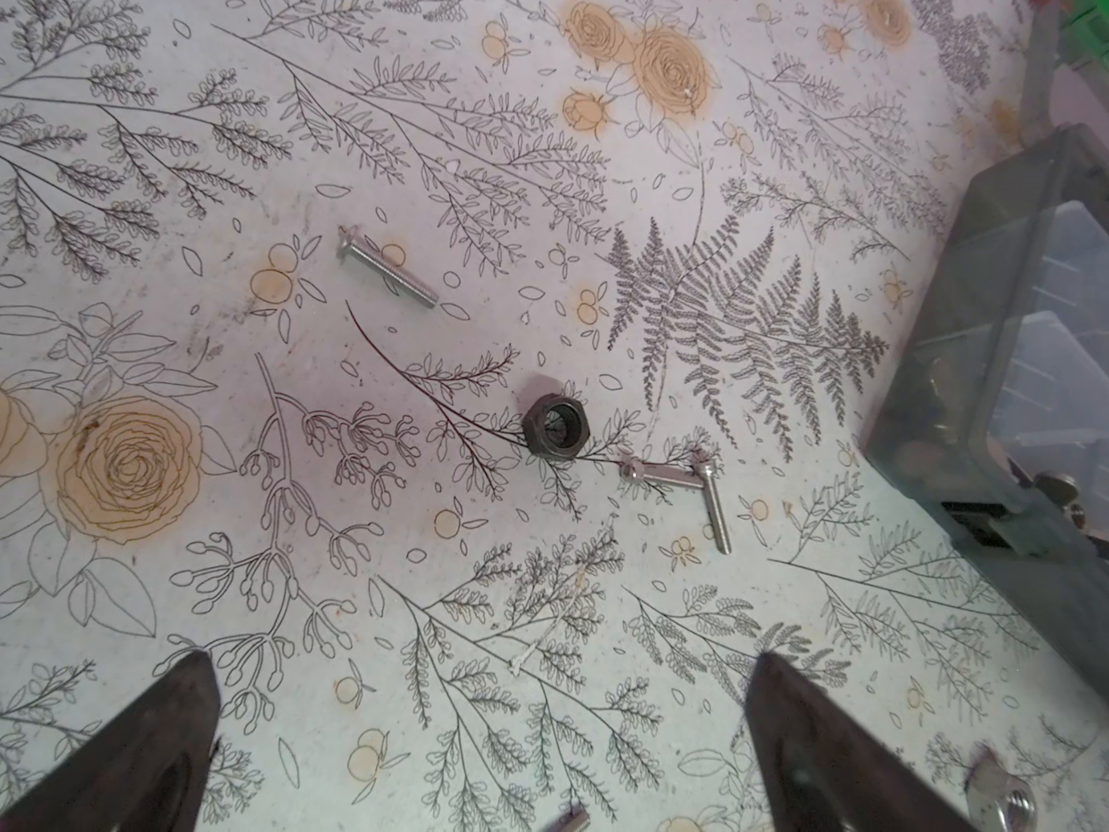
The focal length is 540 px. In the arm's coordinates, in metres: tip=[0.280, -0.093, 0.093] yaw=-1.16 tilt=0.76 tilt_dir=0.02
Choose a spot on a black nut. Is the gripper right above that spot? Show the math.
Black nut: at (558, 418)
Spot straight below the gripper: (400, 594)
Offset right in the picture ≈ 0.055 m
Offset up in the picture ≈ 0.054 m
Picture right, in the arm's axes = (cos(yaw), sin(yaw)) = (cos(-1.16), sin(-1.16)) = (0.399, -0.917)
Picture up, in the arm's axes = (-sin(yaw), cos(yaw)) = (0.917, 0.399)
Move = offset right × picture right + offset up × picture up = 0.055 × (0.399, -0.917) + 0.054 × (0.917, 0.399) = (0.071, -0.029) m
Target = tip + move = (0.280, -0.093) + (0.071, -0.029) = (0.351, -0.122) m
Length of the move = √(0.071² + (-0.029)²) = 0.077 m
Lined up (within 0.02 m)? 0.077 ≥ 0.02, so no
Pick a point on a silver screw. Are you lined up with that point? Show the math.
Silver screw: at (349, 241)
Spot straight below the gripper: (400, 594)
Offset right in the picture ≈ -0.022 m
Offset up in the picture ≈ 0.109 m
Picture right, in the arm's axes = (cos(yaw), sin(yaw)) = (cos(-1.16), sin(-1.16)) = (0.399, -0.917)
Picture up, in the arm's axes = (-sin(yaw), cos(yaw)) = (0.917, 0.399)
Move = offset right × picture right + offset up × picture up = -0.022 × (0.399, -0.917) + 0.109 × (0.917, 0.399) = (0.091, 0.064) m
Target = tip + move = (0.280, -0.093) + (0.091, 0.064) = (0.371, -0.029) m
Length of the move = √(0.091² + 0.064²) = 0.111 m
Lined up (within 0.02 m)? 0.111 ≥ 0.02, so no
